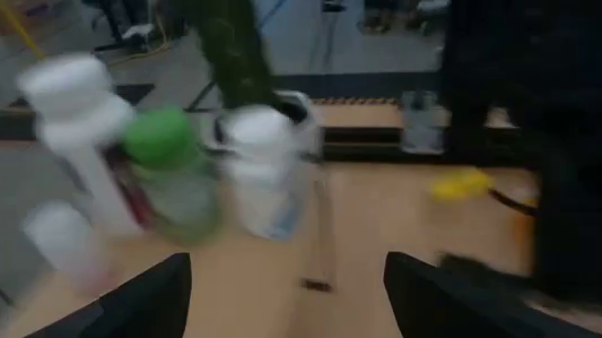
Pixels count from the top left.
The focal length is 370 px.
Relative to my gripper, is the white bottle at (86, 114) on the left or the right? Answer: left
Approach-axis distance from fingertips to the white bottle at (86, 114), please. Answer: 13.1 centimeters
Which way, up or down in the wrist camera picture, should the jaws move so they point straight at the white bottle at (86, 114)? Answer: up
